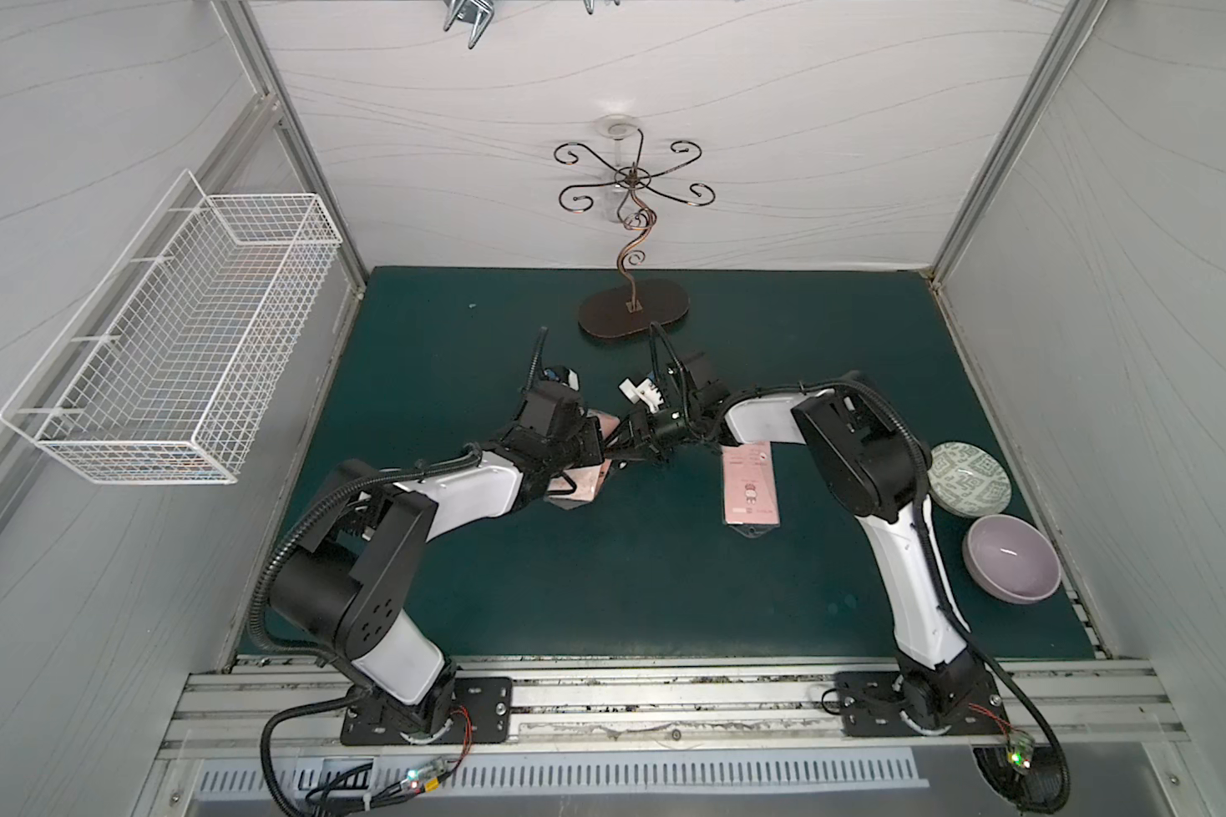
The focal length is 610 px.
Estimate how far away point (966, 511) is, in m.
0.897
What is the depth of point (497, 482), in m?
0.626
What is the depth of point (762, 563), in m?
0.894
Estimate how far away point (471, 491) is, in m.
0.579
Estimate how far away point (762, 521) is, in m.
0.910
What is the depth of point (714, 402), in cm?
85.9
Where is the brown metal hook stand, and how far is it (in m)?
(646, 308), 1.168 m
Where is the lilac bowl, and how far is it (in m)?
(996, 554), 0.857 m
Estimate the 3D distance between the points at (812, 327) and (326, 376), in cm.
92.3
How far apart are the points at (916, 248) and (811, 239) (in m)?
0.224
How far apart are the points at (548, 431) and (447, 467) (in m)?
0.161
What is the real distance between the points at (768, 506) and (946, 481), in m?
0.282
